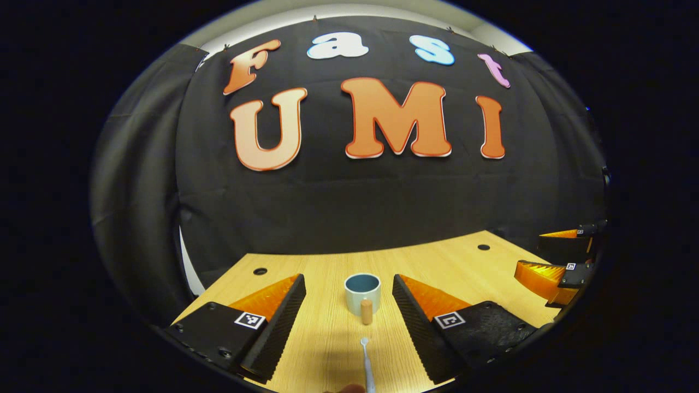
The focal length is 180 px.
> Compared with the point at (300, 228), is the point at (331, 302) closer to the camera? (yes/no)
Yes
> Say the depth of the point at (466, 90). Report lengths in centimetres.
44.6
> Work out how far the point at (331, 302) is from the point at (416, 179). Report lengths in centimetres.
56.1
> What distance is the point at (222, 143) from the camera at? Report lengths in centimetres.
55.0
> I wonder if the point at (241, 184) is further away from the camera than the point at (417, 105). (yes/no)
Yes
